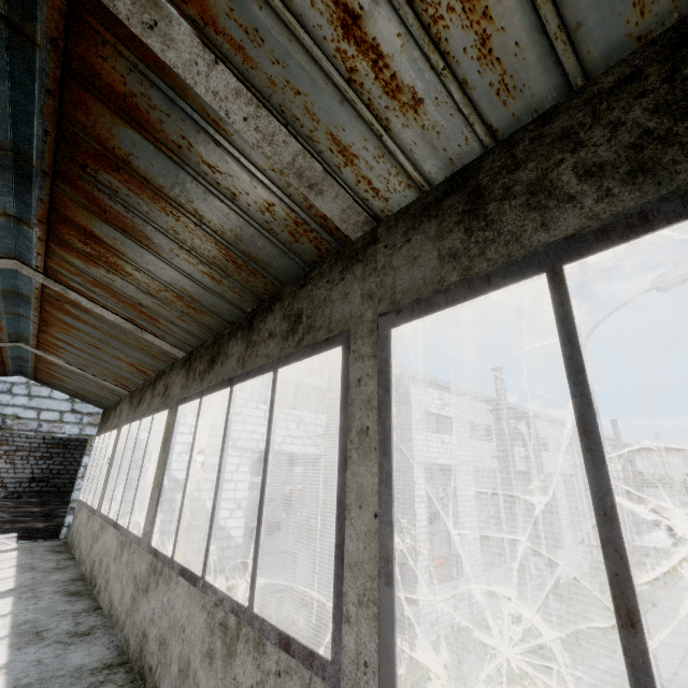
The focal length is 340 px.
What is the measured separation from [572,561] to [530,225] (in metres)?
32.6

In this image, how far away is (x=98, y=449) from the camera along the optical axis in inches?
335

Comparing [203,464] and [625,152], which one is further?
[203,464]

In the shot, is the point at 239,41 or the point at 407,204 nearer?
the point at 239,41

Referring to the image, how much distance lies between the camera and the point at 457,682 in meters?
11.2

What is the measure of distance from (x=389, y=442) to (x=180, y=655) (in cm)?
235

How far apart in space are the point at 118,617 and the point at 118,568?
594 mm

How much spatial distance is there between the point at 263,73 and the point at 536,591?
78.0 feet

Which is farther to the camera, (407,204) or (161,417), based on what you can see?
(161,417)

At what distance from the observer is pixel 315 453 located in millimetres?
12648

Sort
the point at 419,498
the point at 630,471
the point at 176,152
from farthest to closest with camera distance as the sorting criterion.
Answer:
the point at 630,471, the point at 419,498, the point at 176,152

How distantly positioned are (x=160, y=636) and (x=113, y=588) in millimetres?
1884

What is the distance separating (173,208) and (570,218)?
2218 millimetres

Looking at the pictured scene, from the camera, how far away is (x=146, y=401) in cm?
518

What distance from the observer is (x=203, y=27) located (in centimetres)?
138

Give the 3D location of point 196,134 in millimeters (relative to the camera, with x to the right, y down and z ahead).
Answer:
(-763, -1079, 1775)

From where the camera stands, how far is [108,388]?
6738 millimetres

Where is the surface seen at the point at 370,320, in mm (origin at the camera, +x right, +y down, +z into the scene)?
(134, -118, 1753)

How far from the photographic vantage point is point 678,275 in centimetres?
648

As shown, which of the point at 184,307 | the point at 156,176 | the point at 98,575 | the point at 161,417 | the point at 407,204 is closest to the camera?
the point at 407,204

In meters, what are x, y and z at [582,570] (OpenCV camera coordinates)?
(17.66, 16.78, 25.52)

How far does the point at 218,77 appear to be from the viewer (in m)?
1.50

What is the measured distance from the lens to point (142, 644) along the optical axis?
291 centimetres
